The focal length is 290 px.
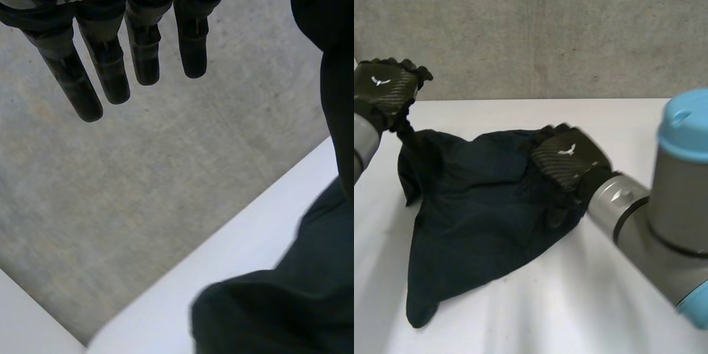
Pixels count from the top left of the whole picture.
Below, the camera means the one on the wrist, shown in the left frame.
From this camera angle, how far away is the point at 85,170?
2.002ft

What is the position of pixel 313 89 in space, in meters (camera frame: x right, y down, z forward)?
(0.336, -0.215, 0.686)

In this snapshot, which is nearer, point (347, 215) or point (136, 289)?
point (347, 215)

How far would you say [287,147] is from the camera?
688mm

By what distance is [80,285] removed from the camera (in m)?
0.632

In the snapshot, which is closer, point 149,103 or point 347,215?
point 347,215

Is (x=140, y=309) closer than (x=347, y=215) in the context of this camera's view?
No

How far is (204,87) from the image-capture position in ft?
2.089

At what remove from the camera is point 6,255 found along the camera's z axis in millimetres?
601

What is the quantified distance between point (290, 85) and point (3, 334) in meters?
0.752

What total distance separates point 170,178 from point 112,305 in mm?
310

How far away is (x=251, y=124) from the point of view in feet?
2.182

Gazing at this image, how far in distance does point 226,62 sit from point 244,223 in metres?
0.361

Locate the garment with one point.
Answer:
(347, 296)

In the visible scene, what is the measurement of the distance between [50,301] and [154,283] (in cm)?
21.8

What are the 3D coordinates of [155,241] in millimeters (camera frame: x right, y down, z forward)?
(-46, 146, 652)

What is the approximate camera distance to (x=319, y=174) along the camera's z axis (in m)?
0.593

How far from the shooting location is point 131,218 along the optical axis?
0.637m
